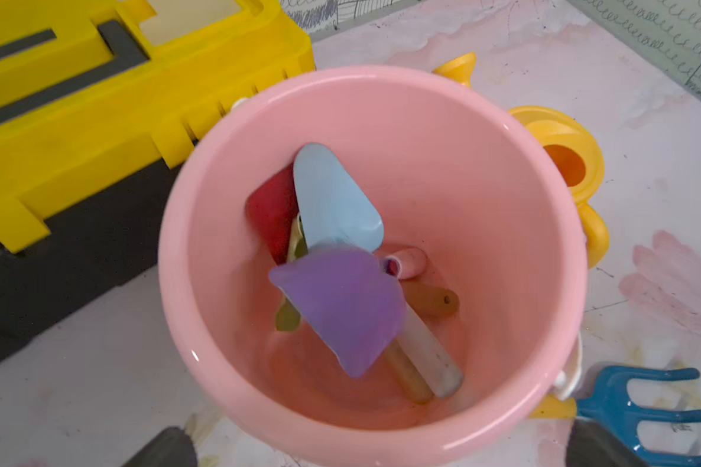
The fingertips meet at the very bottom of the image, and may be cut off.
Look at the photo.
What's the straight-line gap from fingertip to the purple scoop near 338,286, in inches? 5.0in, roughly.
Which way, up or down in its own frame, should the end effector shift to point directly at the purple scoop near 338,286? To aim directly at the purple scoop near 338,286, the end effector must shift, in its own frame, down.
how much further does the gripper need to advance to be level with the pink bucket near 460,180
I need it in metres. 0.212m in the pointing direction.
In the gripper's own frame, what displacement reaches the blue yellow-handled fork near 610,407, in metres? Move the gripper 0.192m to the right, 0.190m down and 0.168m forward.
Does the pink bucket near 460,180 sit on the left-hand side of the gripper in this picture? No
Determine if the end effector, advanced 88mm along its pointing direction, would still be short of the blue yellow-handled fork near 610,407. Yes
